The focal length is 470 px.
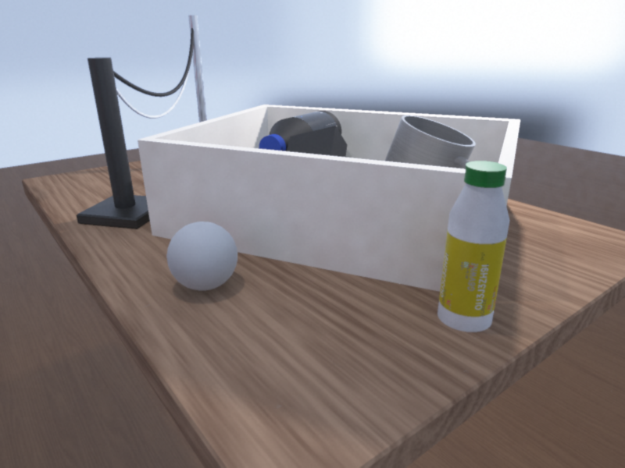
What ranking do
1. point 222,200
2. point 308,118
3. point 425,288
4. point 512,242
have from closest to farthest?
point 425,288
point 222,200
point 512,242
point 308,118

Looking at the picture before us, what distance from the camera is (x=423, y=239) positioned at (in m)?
0.440

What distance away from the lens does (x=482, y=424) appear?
1.396 meters

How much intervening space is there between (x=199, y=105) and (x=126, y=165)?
0.261 m

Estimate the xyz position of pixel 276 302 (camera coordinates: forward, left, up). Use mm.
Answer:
(437, 34, -64)

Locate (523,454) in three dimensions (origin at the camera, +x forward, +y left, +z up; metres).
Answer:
(1.298, -0.586, -0.614)

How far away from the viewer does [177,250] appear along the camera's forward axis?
42.4 centimetres

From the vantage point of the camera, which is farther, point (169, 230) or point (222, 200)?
point (169, 230)

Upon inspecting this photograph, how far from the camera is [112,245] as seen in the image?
1.826 ft

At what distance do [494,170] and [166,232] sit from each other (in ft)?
1.275

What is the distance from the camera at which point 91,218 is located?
609 millimetres

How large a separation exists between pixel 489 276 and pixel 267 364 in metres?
0.188

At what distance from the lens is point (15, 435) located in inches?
53.89

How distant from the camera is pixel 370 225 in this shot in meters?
0.457

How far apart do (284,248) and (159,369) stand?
199 millimetres

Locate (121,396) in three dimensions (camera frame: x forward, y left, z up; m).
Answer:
(1.513, 0.620, -0.529)

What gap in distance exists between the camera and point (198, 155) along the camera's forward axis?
50.9 centimetres

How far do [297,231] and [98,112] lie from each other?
0.997ft

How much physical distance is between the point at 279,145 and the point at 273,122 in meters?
0.243

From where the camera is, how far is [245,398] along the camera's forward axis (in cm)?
32.2

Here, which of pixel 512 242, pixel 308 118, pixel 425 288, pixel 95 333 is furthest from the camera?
pixel 95 333

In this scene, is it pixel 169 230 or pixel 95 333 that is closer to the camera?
pixel 169 230

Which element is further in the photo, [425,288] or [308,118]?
[308,118]
